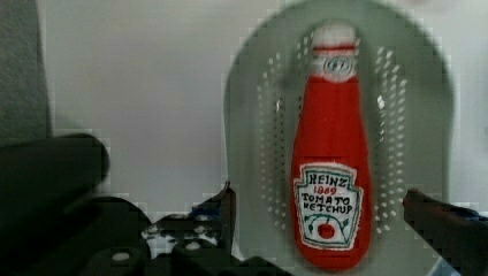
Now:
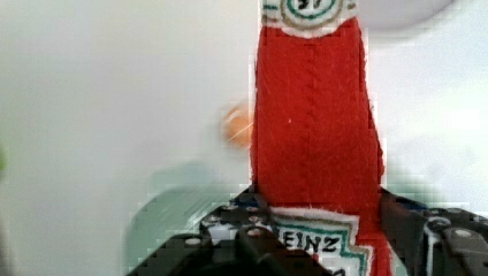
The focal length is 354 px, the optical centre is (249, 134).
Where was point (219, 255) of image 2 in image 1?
on the gripper
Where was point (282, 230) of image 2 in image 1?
moved
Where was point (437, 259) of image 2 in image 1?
on the gripper
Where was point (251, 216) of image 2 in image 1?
on the gripper
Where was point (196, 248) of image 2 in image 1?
on the gripper
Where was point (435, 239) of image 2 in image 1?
on the gripper
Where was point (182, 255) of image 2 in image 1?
on the gripper
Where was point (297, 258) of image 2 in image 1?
on the gripper
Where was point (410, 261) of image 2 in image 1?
on the gripper
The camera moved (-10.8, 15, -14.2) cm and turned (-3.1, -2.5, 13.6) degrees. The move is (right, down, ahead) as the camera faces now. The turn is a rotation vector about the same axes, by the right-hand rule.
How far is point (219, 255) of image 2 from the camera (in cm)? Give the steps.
In image 1: it moves with the camera, so can't triangulate
Estimated depth ≈ 10.6 cm
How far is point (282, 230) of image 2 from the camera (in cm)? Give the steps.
In image 1: it moved, so can't triangulate
Estimated depth ≈ 14.1 cm
